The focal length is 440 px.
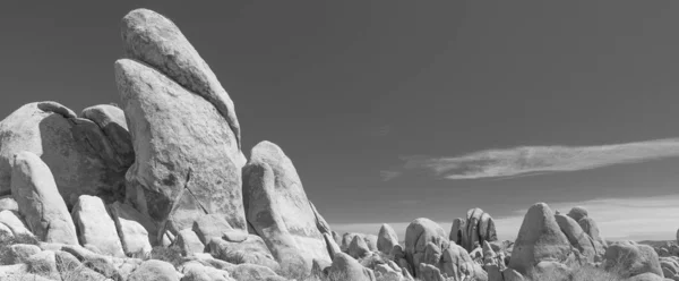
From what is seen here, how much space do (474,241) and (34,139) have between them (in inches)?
2165

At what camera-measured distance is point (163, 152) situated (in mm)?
29406

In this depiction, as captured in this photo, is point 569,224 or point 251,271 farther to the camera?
point 569,224

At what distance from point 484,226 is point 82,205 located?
54.6m

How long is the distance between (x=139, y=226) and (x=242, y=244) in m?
6.32

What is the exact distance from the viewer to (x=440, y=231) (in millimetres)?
55188

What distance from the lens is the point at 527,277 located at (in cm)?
2775

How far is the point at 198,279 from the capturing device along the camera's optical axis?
14094 mm

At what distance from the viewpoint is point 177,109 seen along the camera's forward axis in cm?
3152

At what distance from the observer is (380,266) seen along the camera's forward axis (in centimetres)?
3275

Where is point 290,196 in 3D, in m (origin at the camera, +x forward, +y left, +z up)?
(36.44, 4.09, -4.65)

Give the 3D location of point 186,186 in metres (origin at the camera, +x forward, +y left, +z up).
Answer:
(29.73, 10.39, -3.10)

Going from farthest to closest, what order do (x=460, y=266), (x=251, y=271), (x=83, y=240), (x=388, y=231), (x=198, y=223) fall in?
1. (x=388, y=231)
2. (x=460, y=266)
3. (x=198, y=223)
4. (x=83, y=240)
5. (x=251, y=271)

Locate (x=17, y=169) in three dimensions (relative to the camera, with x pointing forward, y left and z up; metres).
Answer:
(23.67, 17.36, -1.56)

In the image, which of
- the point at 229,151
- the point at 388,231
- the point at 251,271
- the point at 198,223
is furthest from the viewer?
the point at 388,231

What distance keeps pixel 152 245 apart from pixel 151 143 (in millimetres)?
6848

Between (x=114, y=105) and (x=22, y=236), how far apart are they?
66.4ft

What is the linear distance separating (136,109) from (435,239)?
36.3 m

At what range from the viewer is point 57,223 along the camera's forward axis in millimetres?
21859

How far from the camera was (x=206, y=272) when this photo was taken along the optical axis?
1521cm

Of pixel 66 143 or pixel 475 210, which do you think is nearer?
pixel 66 143

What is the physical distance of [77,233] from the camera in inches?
898
